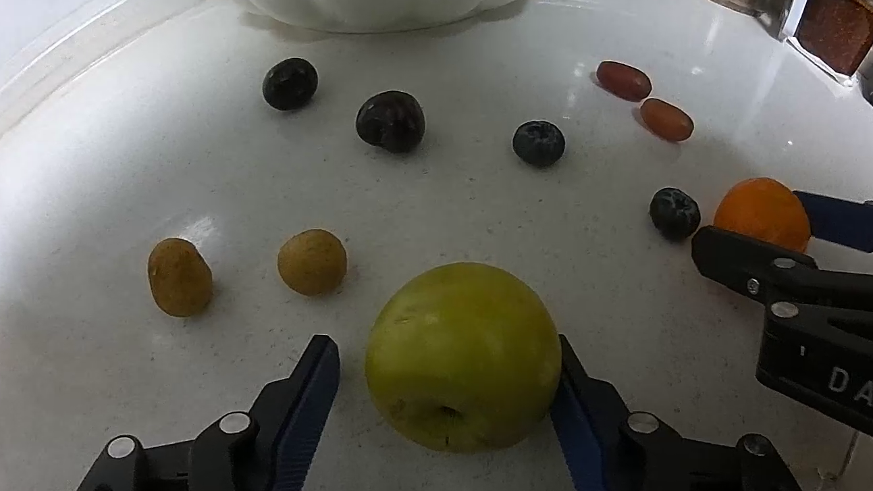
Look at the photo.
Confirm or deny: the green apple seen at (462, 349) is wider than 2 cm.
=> yes
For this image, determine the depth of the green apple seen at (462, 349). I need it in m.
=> about 0.085 m
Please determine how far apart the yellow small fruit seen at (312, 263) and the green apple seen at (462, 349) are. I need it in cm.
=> about 6.3 cm
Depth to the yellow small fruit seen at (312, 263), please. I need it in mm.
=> about 127 mm
